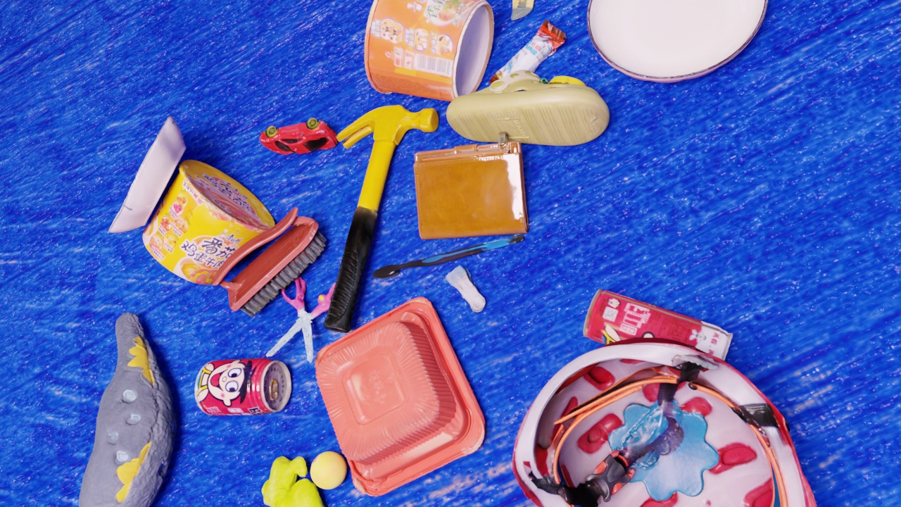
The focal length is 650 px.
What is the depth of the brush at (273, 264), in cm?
80.3
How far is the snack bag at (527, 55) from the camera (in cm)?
79.6
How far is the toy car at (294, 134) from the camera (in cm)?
86.5
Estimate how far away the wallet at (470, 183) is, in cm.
75.0
